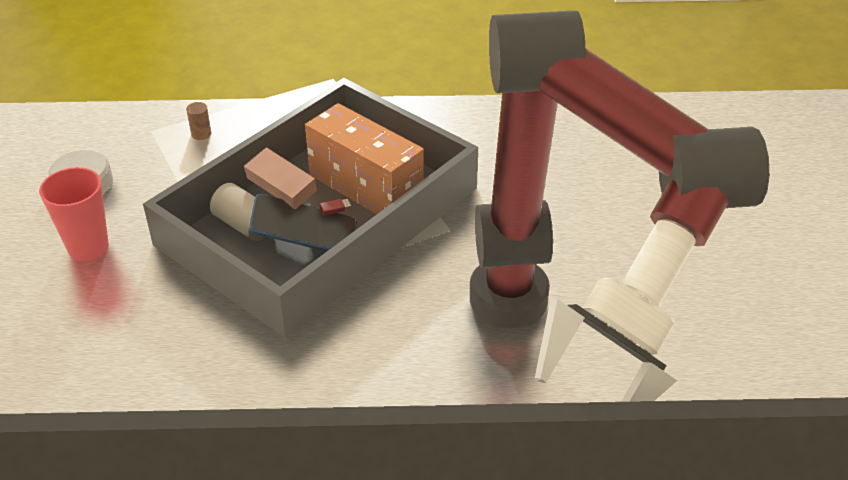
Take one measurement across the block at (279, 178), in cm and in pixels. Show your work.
Physical size ≈ 4.9 cm
Edge pixels: (270, 193), (290, 163)
Apparent size = √((290 − 270)² + (193 − 163)²) = 36 px
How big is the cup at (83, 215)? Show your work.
Physical size ≈ 12.2 cm
Edge pixels: (62, 170), (102, 254)
Apparent size = √((102 − 62)² + (254 − 170)²) = 93 px
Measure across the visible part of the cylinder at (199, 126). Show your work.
Physical size ≈ 5.7 cm
Edge pixels: (195, 102), (202, 139)
Apparent size = √((202 − 195)² + (139 − 102)²) = 38 px
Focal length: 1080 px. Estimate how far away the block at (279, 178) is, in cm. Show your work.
Distance from the camera = focal length × physical size / apparent size = 1080 × 4.9 / 36 = 147.0 cm
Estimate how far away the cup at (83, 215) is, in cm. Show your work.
Distance from the camera = focal length × physical size / apparent size = 1080 × 12.2 / 93 = 141.7 cm
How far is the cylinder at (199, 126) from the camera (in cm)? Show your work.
Distance from the camera = focal length × physical size / apparent size = 1080 × 5.7 / 38 = 162.0 cm
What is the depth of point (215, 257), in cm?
135.5
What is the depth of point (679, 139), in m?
1.017
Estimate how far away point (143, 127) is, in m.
1.664
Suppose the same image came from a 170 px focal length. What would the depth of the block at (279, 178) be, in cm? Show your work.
Distance from the camera = focal length × physical size / apparent size = 170 × 4.9 / 36 = 23.1 cm
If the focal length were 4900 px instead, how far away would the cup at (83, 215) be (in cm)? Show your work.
Distance from the camera = focal length × physical size / apparent size = 4900 × 12.2 / 93 = 642.8 cm
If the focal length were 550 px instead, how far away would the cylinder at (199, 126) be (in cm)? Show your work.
Distance from the camera = focal length × physical size / apparent size = 550 × 5.7 / 38 = 82.5 cm
